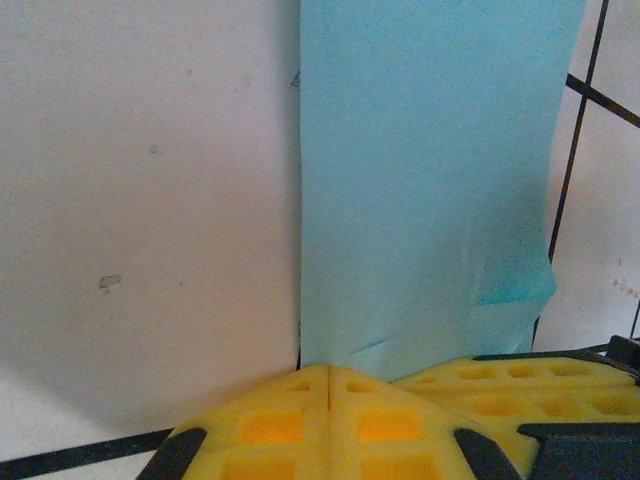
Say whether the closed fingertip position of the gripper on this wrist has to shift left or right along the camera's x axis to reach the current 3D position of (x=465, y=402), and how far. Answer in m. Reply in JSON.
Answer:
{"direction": "right", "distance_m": 0.034}

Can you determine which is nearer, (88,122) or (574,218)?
(88,122)

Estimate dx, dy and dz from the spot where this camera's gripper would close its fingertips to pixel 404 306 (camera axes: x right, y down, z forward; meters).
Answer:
(0.022, -0.017, 0.011)

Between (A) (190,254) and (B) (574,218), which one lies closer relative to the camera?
(A) (190,254)

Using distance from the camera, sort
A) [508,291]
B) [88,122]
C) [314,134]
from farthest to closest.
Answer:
[508,291] → [314,134] → [88,122]

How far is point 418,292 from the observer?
0.352ft

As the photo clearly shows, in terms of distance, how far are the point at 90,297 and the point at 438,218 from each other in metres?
0.083

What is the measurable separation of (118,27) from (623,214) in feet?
0.649

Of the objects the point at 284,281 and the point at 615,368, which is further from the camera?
the point at 615,368

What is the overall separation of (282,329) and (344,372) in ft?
0.054

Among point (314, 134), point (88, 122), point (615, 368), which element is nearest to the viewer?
point (88, 122)

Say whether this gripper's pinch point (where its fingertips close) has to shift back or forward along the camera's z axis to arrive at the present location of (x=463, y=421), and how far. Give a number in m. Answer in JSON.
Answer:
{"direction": "back", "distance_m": 0.027}

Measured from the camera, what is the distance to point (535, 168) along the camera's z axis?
0.127 m

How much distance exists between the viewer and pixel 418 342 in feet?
0.363

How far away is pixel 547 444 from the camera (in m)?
0.074

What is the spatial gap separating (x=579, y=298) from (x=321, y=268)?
0.131 m

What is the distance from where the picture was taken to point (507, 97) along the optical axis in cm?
11.3

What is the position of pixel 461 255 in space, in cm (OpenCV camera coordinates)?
(4.2, 0.4, 11.5)

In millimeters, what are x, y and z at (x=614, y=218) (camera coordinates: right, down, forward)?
(126, -10, 166)

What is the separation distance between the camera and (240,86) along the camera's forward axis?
7.2 centimetres

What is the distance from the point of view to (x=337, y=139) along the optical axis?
0.278ft

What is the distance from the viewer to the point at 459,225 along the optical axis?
0.112 meters

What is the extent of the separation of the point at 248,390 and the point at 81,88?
6.4 cm

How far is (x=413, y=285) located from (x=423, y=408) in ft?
0.132

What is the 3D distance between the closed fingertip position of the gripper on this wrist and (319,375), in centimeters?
1.1

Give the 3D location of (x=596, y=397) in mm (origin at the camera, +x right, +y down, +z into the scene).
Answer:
(65, 36, 91)

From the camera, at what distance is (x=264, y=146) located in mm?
76
